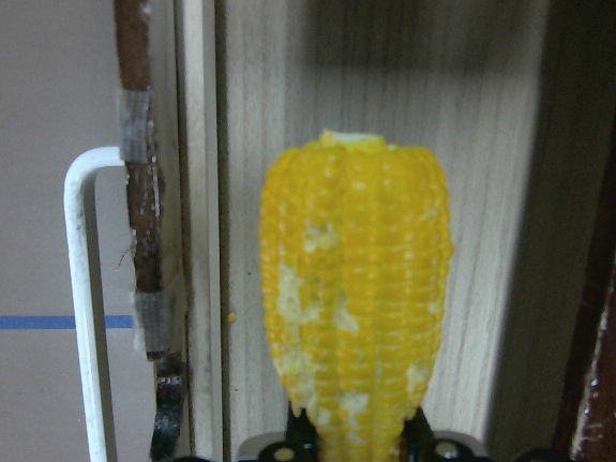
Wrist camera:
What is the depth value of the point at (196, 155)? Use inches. 7.1 inches
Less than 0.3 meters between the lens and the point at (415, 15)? Yes
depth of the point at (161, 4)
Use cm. 14.4 centimeters
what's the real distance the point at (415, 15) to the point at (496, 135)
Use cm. 6.4 centimeters
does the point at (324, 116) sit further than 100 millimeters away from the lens Yes
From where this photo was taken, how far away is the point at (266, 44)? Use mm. 211 millimeters
